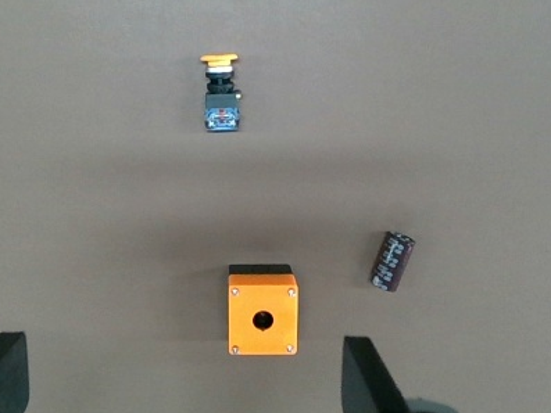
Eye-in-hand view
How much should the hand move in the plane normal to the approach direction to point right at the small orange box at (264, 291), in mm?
Right 54 mm, down 127 mm
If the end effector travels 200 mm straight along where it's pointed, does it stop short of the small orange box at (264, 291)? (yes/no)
Yes
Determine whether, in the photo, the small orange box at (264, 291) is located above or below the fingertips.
Above
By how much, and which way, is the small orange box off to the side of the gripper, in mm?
Right 54 mm
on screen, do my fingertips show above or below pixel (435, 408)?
Above
